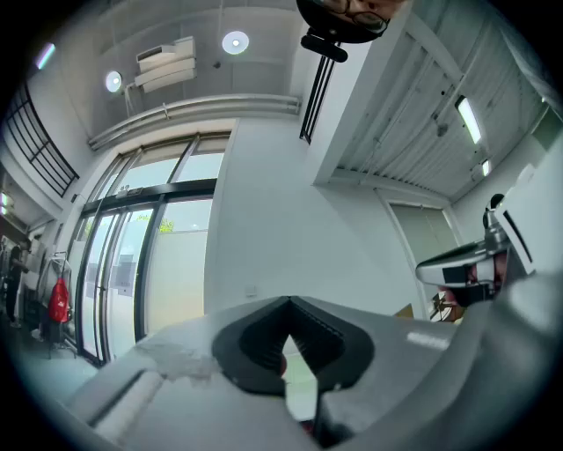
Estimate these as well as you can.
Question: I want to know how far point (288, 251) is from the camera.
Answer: 45.6 inches

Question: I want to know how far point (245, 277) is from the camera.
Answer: 39.7 inches

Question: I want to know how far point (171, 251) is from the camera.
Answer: 50.3 inches

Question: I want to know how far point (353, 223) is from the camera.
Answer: 55.4 inches

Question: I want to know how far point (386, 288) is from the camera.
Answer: 43.6 inches

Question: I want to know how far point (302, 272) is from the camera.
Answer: 42.9 inches

